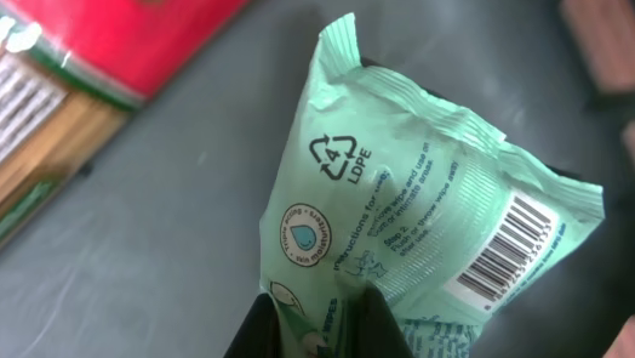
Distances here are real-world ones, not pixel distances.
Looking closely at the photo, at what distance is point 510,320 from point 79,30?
134 millimetres

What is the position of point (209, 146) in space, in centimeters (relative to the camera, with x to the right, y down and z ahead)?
(-3.0, -0.9, 10.7)

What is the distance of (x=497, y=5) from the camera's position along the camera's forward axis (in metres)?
0.103

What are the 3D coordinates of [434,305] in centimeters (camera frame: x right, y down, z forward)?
(2.6, 2.8, 8.9)

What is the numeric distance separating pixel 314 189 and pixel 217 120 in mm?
41

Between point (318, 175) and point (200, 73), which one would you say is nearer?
point (318, 175)

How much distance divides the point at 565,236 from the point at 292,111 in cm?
7.2

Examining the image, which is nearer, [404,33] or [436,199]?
[436,199]

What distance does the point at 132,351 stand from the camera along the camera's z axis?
114mm

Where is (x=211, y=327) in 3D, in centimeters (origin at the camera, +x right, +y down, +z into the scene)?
(-3.1, 4.4, 11.6)

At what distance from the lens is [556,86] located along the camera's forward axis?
105 mm

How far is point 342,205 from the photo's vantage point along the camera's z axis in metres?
0.079

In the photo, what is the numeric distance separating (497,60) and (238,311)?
0.335ft

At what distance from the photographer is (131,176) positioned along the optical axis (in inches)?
4.18

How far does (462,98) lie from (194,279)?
9.2cm

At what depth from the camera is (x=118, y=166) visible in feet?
0.345

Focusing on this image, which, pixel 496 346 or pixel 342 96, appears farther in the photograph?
pixel 496 346

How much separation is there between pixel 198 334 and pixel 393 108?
86mm

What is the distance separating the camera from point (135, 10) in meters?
0.078

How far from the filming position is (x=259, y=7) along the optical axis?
102 millimetres

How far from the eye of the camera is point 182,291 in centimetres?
11.3
